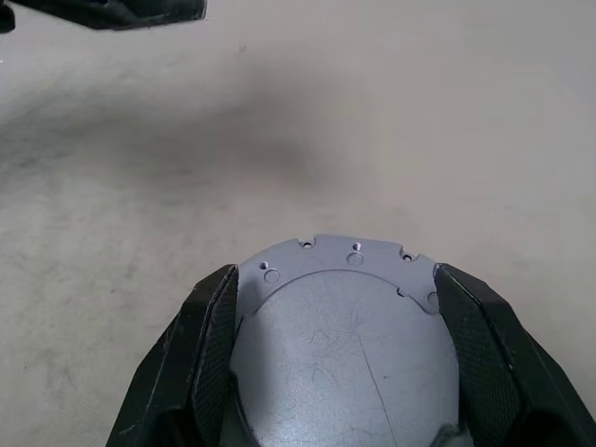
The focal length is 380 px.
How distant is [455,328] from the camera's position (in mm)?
89

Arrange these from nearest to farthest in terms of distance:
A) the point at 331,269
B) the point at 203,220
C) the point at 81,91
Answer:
the point at 331,269 → the point at 203,220 → the point at 81,91

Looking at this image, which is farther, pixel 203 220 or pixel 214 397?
pixel 203 220

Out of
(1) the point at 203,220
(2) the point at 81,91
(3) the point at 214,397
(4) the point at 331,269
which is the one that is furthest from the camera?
(2) the point at 81,91

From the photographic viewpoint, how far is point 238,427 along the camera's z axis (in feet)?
0.265

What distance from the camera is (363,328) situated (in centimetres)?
9.3

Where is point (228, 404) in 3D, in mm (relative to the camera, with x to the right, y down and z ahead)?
(-16, 41, 84)

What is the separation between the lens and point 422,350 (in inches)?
3.51

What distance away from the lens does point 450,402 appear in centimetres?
8.1

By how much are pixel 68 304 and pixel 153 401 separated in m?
0.102

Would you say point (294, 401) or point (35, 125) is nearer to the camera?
point (294, 401)

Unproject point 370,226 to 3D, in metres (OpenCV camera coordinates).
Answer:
(0.030, 0.001, 0.157)

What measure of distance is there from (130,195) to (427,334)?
14.4cm

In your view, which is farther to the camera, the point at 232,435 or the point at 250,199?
the point at 250,199

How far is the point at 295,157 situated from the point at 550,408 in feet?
0.480

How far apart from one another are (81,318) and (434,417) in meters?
0.125

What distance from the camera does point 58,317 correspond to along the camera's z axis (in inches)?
5.46

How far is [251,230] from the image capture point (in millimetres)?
158

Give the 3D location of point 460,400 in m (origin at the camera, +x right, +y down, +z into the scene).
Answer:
(0.036, 0.039, 0.082)

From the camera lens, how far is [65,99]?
230 millimetres

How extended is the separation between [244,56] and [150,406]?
24.0cm

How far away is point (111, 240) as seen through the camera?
160 millimetres

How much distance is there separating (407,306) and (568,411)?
4.0cm
